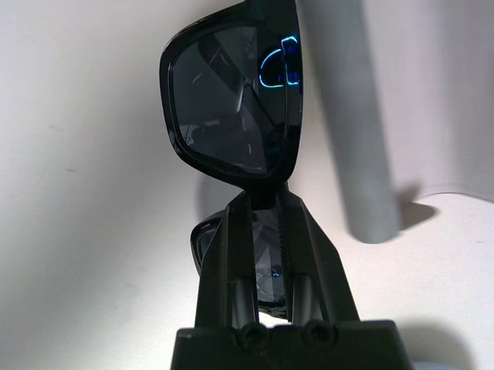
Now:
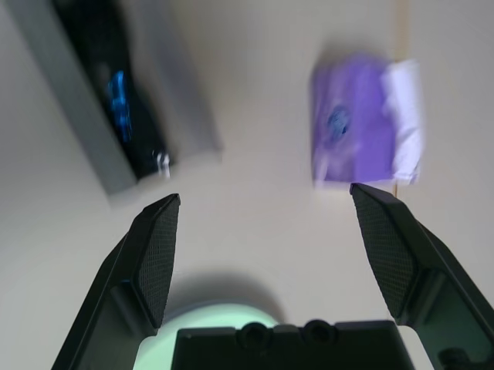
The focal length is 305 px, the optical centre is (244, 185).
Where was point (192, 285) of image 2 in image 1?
hidden
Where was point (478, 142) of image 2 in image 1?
out of view
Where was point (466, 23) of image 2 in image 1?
out of view
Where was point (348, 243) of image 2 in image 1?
out of view
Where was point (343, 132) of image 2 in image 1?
out of view
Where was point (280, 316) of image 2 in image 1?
out of view
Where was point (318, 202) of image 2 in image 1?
out of view
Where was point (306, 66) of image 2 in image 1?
out of view
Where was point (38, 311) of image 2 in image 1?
hidden
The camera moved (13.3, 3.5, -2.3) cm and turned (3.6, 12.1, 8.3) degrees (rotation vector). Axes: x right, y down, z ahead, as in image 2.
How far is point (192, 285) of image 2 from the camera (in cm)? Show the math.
Same point in image 1: hidden, so can't triangulate
Estimated depth ~ 27.5 cm
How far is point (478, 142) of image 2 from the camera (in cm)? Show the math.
Same point in image 1: out of view, so can't triangulate
Estimated depth ~ 51.4 cm
